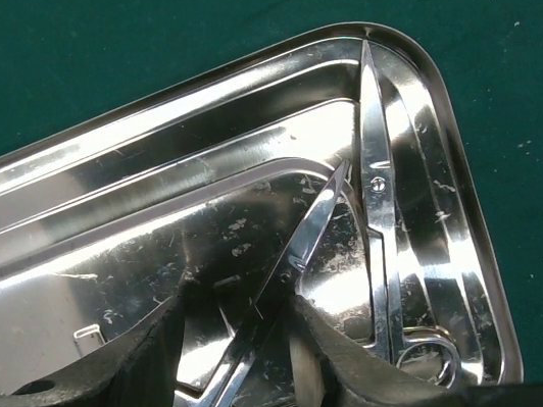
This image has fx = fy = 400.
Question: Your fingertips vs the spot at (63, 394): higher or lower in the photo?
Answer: Higher.

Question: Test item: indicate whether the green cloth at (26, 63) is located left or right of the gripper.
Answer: Left.

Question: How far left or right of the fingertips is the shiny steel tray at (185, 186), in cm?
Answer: 1.8 centimetres to the left.

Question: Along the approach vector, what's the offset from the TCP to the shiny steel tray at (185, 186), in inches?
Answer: 1.1 inches.

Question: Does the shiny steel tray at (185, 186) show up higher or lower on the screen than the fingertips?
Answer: Higher.

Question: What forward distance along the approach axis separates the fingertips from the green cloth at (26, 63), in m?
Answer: 0.057 metres.

